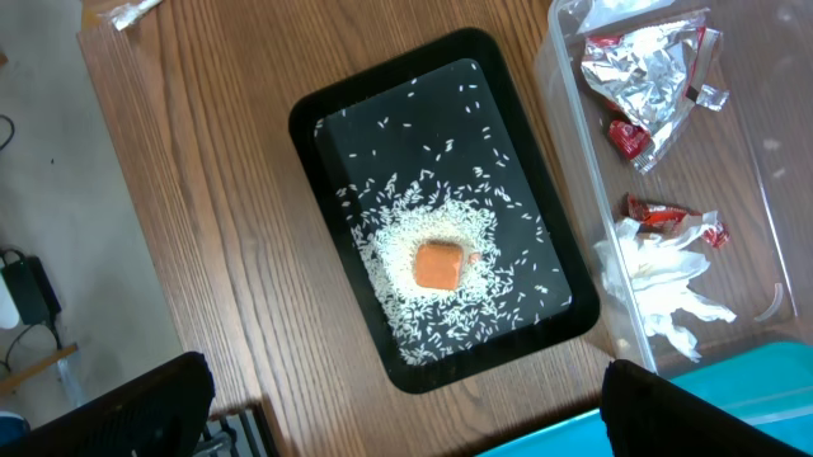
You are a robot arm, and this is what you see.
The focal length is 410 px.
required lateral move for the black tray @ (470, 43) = Right.
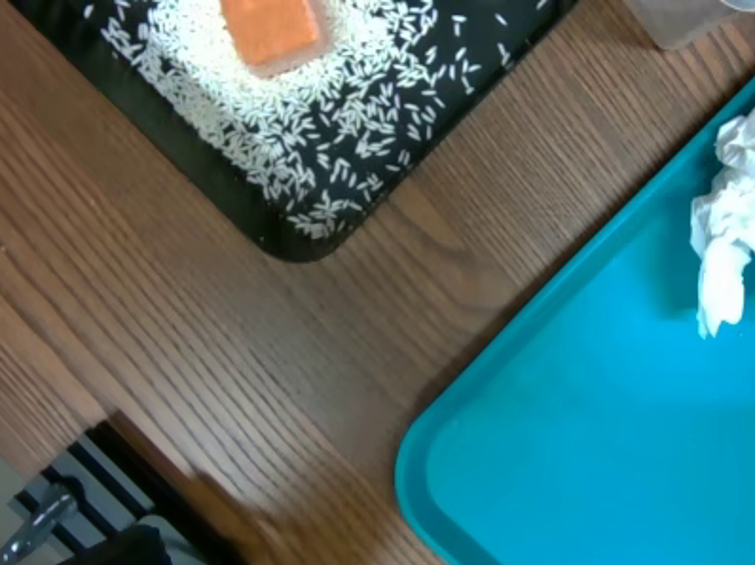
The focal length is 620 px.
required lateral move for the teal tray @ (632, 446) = Right.
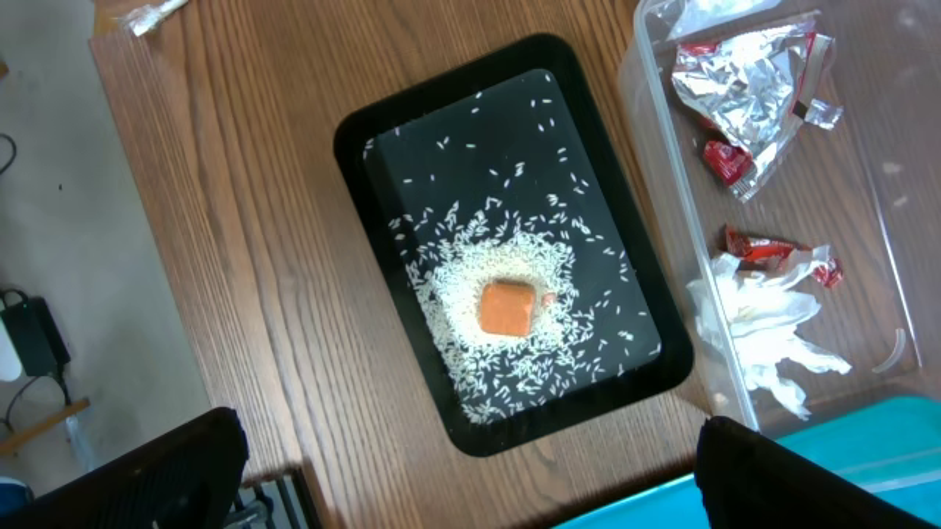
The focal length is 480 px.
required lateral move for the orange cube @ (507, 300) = Right.
